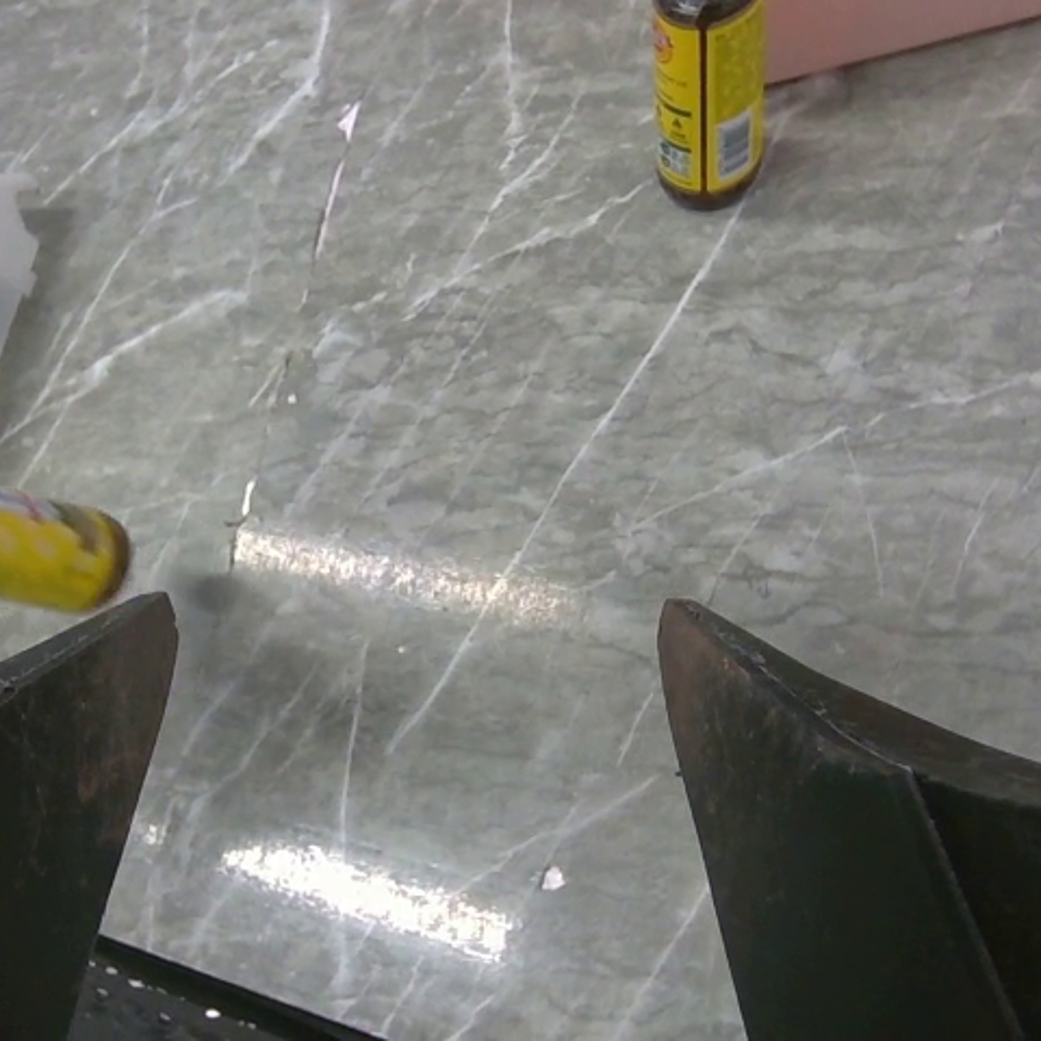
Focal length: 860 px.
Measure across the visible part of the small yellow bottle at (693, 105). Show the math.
Actual size ≈ 4.1 cm
Edge pixels: (656, 105), (762, 105)
Apparent size = 762 - 656 = 106 px
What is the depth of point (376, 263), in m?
0.423
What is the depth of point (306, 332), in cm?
42.4
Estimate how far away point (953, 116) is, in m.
0.358
